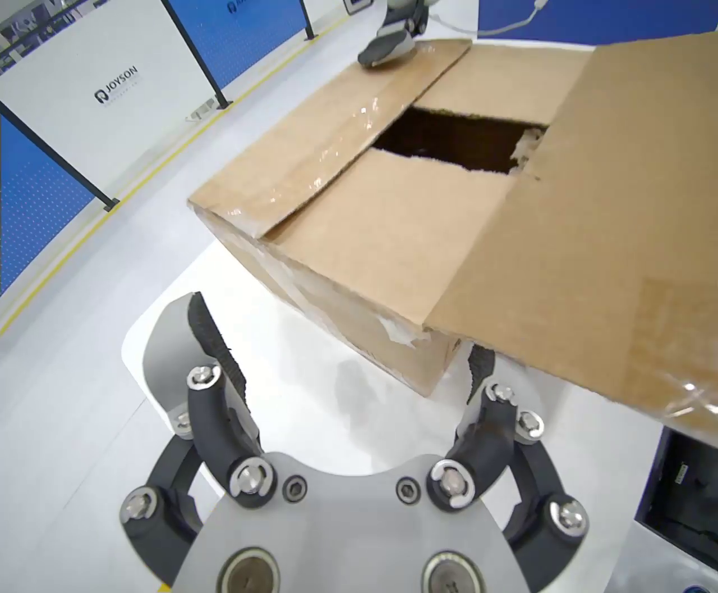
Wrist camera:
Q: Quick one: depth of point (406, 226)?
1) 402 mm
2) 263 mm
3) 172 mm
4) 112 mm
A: 3
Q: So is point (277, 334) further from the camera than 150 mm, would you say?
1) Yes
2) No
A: 1
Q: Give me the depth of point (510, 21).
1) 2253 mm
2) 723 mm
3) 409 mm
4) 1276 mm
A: 2
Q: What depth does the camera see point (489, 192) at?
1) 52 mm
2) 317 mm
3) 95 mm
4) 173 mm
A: 4
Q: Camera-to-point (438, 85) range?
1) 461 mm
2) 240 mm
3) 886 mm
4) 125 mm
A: 2
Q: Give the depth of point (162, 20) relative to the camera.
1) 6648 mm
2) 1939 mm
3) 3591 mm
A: 2
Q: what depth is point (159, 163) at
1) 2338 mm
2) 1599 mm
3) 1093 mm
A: 1
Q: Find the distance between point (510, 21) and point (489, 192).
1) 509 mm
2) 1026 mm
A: 2
